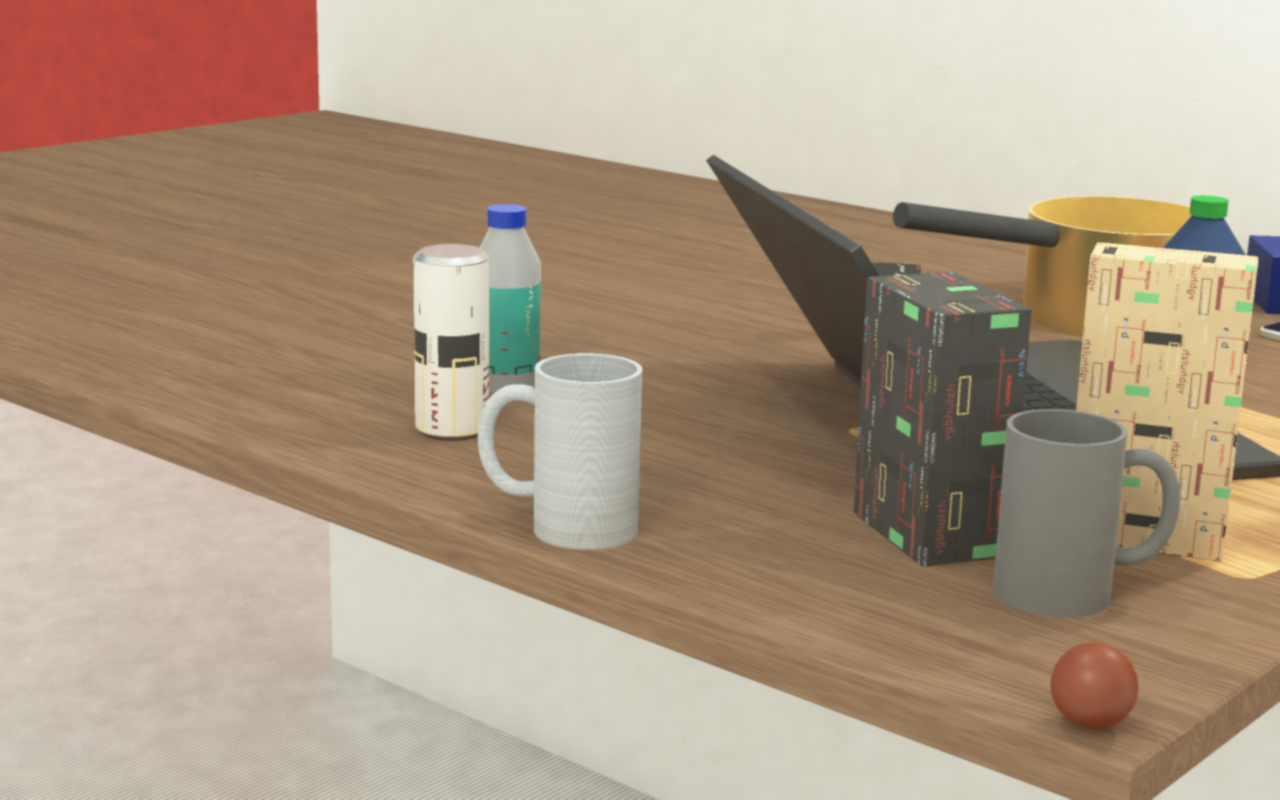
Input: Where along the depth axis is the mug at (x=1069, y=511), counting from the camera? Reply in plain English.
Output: Somewhere near 1.12 m.
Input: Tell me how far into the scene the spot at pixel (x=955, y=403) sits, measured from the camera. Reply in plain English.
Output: That's 1.18 m.
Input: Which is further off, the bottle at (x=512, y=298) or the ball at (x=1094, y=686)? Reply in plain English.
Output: The bottle is further.
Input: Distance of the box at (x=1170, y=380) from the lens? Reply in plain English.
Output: It's about 1.20 m away.
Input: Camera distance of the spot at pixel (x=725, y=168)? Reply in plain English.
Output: About 1.51 m.
